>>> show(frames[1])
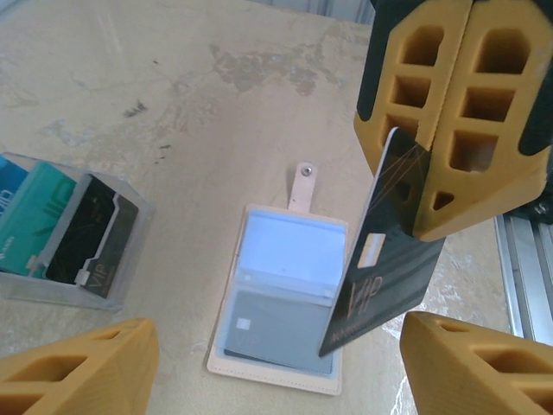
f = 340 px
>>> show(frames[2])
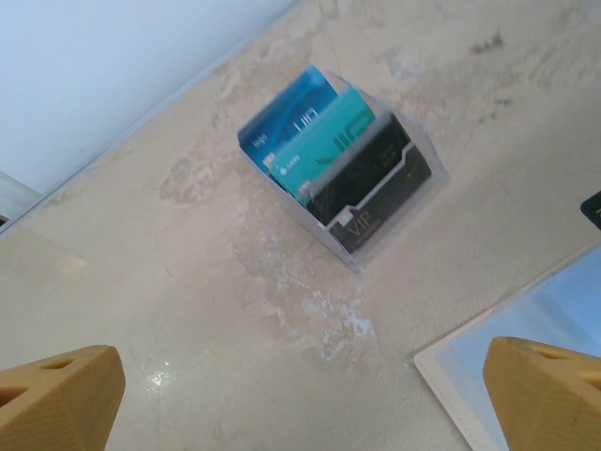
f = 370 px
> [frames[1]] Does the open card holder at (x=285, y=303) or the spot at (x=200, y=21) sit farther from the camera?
the spot at (x=200, y=21)
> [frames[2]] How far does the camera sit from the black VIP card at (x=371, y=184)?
approximately 26.5cm
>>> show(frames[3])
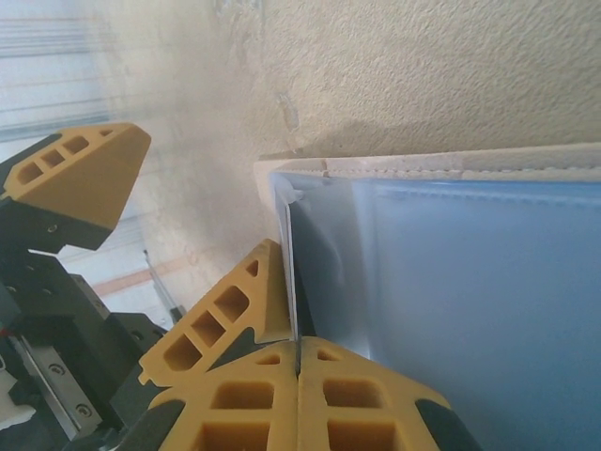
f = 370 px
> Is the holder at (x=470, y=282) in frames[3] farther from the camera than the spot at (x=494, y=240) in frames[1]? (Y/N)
N
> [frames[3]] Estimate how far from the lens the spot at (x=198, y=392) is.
approximately 6.6cm
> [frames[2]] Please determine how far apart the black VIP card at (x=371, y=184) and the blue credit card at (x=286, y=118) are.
approximately 8.6cm
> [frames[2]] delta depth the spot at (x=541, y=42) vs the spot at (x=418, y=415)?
approximately 10.0cm
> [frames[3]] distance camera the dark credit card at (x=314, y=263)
approximately 13.2cm
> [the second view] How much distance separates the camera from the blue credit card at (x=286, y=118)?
approximately 28.8cm
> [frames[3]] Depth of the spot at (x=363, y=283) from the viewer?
approximately 11.1cm
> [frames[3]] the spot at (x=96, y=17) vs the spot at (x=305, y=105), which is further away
the spot at (x=96, y=17)
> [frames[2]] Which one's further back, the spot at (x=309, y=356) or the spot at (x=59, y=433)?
the spot at (x=309, y=356)
